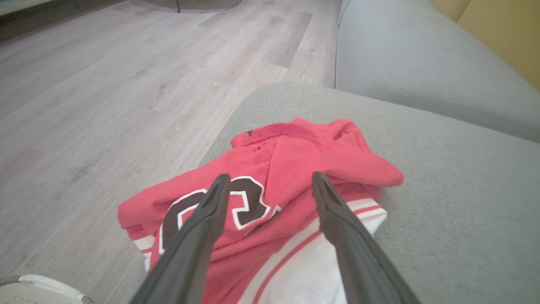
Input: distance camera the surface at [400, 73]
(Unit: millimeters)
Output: Roughly 485 millimeters.
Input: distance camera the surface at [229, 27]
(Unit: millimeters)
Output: Roughly 1430 millimeters.
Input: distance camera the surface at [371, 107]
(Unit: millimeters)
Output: Roughly 327 millimeters.
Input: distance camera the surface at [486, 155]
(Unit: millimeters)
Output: Roughly 266 millimeters.
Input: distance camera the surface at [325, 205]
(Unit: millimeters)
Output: Roughly 82 millimeters.
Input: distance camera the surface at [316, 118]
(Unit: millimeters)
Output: Roughly 297 millimeters.
